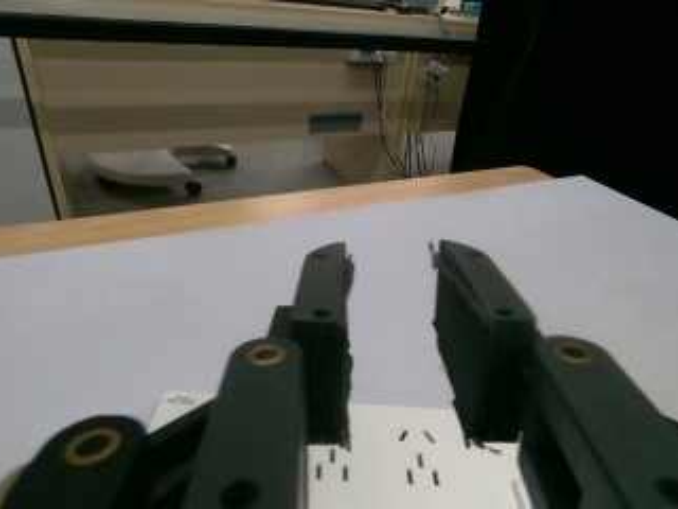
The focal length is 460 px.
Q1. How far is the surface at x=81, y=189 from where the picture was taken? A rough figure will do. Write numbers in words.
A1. One hundred seventy centimetres.

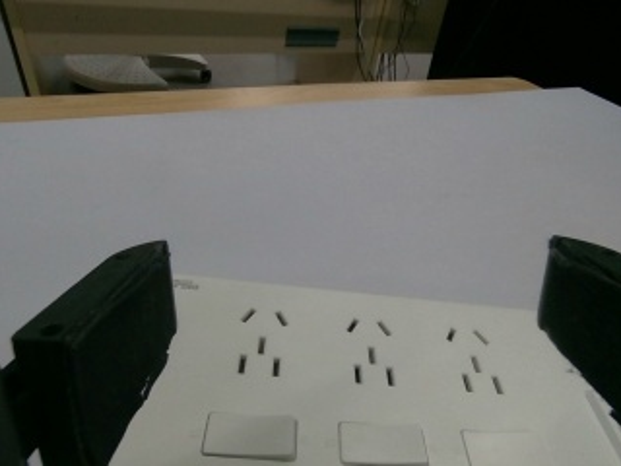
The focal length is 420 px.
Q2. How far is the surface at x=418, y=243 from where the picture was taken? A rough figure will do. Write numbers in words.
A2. Twenty-seven centimetres.

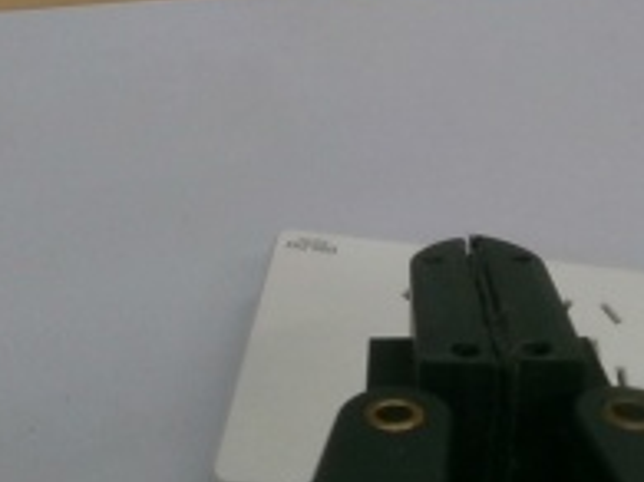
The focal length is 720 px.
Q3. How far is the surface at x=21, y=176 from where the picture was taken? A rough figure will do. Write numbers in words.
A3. Twenty-seven centimetres.

